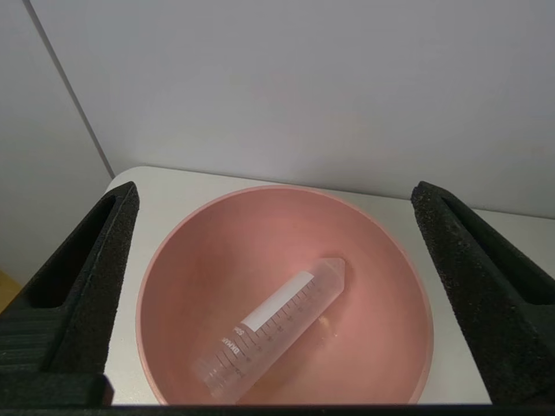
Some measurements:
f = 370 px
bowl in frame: yes
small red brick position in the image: not in view
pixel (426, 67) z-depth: 226 millimetres
